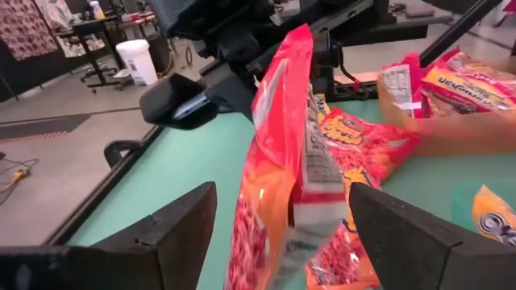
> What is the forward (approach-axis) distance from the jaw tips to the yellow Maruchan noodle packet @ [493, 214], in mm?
63 millimeters.
